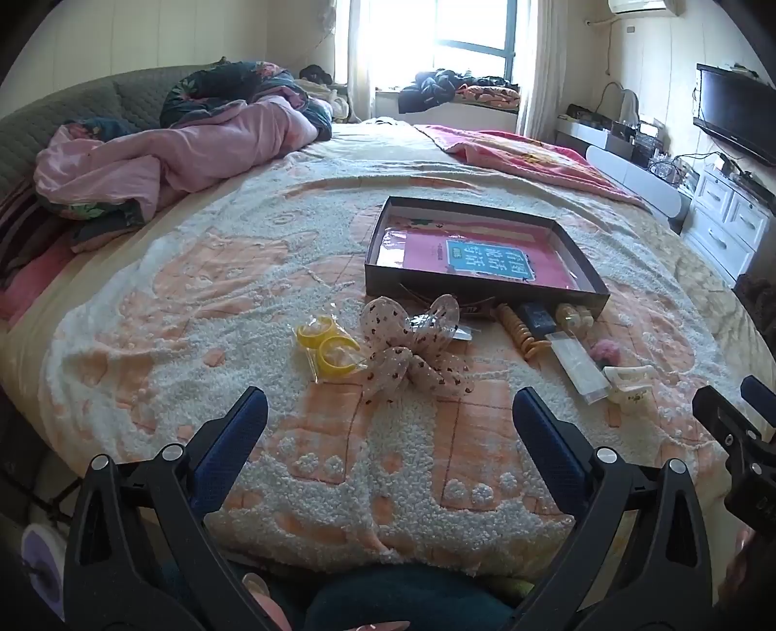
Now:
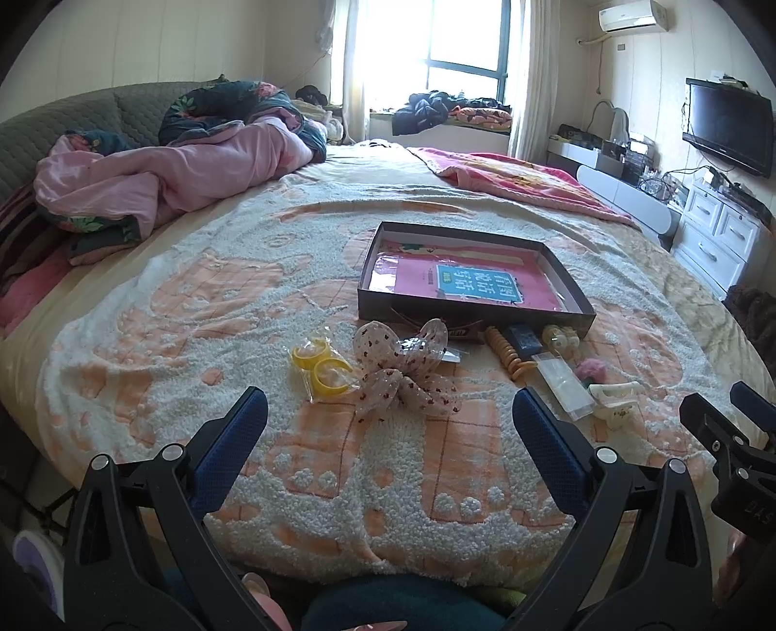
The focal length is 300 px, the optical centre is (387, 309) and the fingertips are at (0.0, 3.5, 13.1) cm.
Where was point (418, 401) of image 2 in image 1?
[428, 381]
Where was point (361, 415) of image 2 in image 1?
[368, 396]
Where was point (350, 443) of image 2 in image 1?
[357, 426]
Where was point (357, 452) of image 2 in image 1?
[364, 435]
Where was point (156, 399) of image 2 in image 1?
[157, 383]
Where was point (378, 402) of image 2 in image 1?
[386, 383]
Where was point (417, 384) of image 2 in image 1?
[428, 363]
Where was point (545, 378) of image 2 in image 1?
[559, 359]
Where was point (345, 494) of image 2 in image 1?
[351, 481]
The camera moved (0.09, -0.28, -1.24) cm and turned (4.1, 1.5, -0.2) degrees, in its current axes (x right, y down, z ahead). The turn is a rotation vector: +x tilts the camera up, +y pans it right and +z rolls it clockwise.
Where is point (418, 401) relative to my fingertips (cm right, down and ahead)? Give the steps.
Match in image 1: (428, 381)
Lens distortion: small
With the camera's turn undone = (428, 381) rotated by (-4.1, -1.5, 0.2) degrees = (420, 404)
Disparity in y = 404 - 401 = 3 px, too small to triangulate
Depth ≈ 22.8 cm
Right of the camera ≈ 2.5 cm
Down from the camera ≈ 7.2 cm
Offset = (right, down, depth) - fingertips = (2.5, 7.2, 22.8) - (0.0, 3.5, 13.1) = (2.5, 3.7, 9.7) cm
Between the fingers? no
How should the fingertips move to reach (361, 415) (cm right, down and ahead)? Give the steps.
Match in image 1: (368, 396)
Lens distortion: small
With the camera's turn undone = (368, 396) rotated by (-4.1, -1.5, 0.2) degrees = (359, 420)
Disparity in y = 420 - 415 = 5 px, too small to triangulate
Depth ≈ 21.7 cm
Right of the camera ≈ -2.0 cm
Down from the camera ≈ 8.0 cm
Offset = (right, down, depth) - fingertips = (-2.0, 8.0, 21.7) - (0.0, 3.5, 13.1) = (-2.0, 4.5, 8.6) cm
Between the fingers? no
